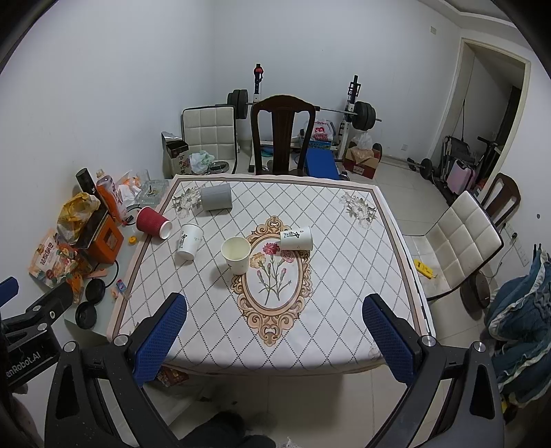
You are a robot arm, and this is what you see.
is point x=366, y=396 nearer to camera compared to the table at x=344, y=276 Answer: no
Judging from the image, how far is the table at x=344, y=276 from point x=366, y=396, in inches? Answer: about 34.3 in
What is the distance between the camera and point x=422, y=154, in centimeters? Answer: about 239.9 cm
